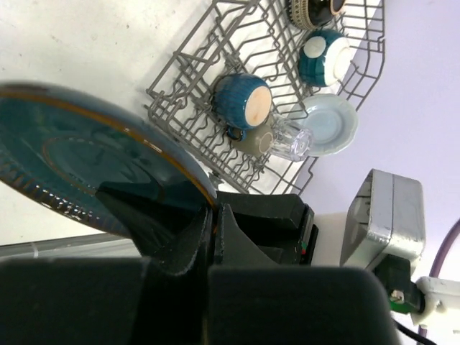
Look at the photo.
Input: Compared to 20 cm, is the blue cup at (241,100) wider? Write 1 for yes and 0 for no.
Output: 0
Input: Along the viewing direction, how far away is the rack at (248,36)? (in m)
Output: Roughly 0.44 m.
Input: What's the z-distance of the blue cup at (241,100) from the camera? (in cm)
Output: Estimated at 40 cm.
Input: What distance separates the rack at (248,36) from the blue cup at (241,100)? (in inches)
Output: 5 in
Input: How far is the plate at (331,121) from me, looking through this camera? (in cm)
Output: The camera is 60 cm from the plate at (331,121).
